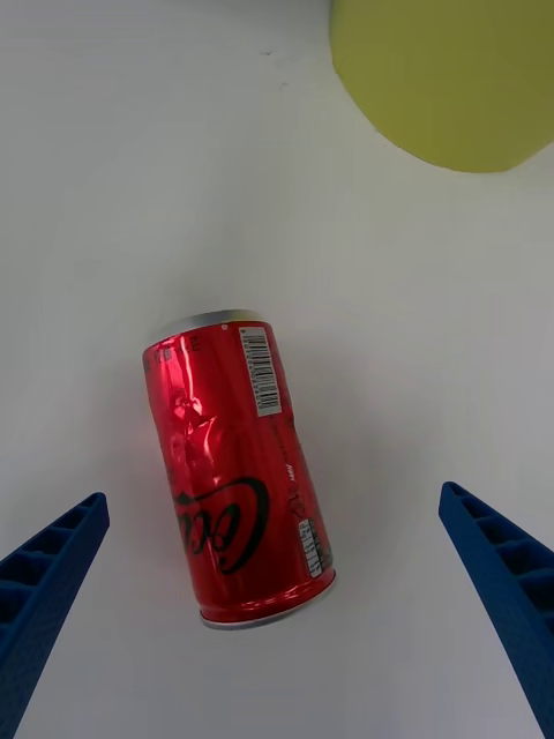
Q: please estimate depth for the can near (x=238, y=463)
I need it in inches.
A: 6 in or so.
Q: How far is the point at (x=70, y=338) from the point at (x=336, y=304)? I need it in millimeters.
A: They're about 123 mm apart.
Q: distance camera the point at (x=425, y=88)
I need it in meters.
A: Maybe 0.22 m.
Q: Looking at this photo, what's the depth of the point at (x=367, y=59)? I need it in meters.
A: 0.23 m from the camera.
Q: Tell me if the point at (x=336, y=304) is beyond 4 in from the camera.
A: Yes
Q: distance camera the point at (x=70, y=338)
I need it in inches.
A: It's about 8 in away.
